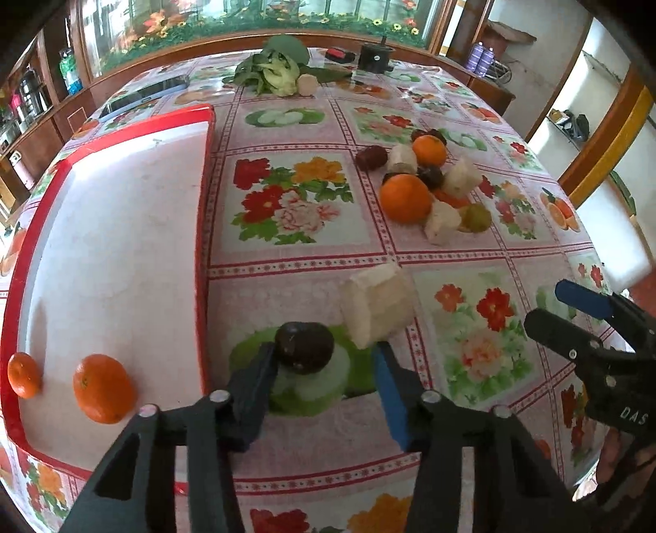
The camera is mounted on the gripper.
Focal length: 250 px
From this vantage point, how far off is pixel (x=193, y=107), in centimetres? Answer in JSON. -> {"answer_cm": 17.9}
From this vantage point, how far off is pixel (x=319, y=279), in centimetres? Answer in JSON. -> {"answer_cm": 14.8}
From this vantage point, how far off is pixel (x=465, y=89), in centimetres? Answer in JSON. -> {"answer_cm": 37.7}
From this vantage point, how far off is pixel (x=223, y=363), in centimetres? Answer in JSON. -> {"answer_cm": 11.9}
